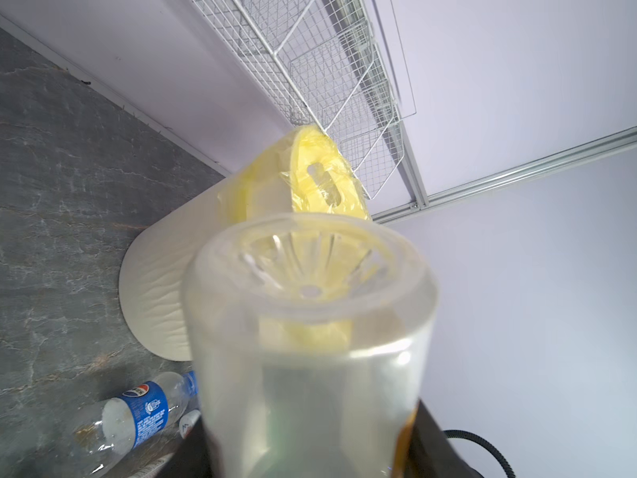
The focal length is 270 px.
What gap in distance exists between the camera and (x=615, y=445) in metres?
0.606

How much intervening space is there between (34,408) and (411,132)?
726mm

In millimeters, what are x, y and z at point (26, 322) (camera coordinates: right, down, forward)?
(-308, 82, 271)

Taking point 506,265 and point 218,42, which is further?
point 506,265

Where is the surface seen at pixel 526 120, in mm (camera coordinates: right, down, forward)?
(471, -250, 625)

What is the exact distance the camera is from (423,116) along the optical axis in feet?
1.907

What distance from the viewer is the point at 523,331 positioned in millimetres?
716

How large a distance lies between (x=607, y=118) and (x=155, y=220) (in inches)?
38.77

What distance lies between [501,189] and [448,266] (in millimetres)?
264

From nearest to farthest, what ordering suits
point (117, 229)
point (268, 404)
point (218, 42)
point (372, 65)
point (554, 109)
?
point (268, 404) < point (117, 229) < point (218, 42) < point (372, 65) < point (554, 109)

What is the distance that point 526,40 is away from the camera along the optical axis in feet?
1.496

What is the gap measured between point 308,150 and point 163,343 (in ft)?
1.016

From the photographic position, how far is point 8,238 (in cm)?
27.4

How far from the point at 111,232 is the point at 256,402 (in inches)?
16.37

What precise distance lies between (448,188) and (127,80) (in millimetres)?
840

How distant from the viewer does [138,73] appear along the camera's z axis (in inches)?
16.63

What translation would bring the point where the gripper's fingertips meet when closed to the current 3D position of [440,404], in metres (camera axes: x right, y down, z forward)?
(0.335, 0.372, 0.656)

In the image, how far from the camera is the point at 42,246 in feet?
0.976

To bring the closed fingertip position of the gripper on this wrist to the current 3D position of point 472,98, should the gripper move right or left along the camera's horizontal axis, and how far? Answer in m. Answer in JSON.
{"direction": "right", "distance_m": 0.313}

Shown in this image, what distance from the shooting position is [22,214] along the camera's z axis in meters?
0.288

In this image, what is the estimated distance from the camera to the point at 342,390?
0.213ft

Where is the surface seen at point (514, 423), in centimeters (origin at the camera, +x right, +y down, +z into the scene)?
(47.7, 42.0, 68.0)

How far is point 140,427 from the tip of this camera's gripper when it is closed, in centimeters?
30.9

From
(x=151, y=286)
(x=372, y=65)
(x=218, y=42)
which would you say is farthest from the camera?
(x=372, y=65)

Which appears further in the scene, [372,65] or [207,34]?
[372,65]

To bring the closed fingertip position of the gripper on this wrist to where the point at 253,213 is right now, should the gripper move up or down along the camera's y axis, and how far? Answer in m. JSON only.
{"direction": "up", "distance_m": 0.071}

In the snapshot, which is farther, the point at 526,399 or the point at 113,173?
the point at 526,399
